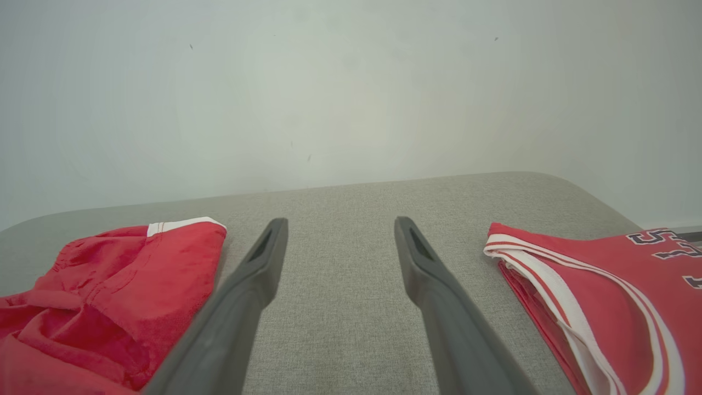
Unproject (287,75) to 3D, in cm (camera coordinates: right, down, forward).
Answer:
(-11.6, -22.6, 50.0)

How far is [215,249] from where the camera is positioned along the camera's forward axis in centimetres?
27.6

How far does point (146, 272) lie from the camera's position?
0.761 feet

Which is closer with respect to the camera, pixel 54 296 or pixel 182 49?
pixel 54 296

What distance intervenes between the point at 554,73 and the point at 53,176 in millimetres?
1107

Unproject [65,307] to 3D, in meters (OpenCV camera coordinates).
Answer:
(-0.223, 0.087, 0.199)

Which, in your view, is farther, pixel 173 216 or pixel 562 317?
pixel 173 216

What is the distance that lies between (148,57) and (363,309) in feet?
1.925

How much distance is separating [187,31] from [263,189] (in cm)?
32.8

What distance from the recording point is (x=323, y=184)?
609mm

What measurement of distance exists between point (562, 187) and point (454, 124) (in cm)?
22.2

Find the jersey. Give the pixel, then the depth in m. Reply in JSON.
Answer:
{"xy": [614, 291], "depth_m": 0.190}

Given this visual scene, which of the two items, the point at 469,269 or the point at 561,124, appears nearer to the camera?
the point at 469,269

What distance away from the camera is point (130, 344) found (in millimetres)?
189

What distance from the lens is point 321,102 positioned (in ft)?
1.715

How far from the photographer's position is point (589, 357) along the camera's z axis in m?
0.164

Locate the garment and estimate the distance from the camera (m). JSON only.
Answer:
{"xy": [126, 286], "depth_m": 0.213}

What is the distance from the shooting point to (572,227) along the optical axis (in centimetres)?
30.1

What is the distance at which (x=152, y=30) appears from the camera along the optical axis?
467 millimetres
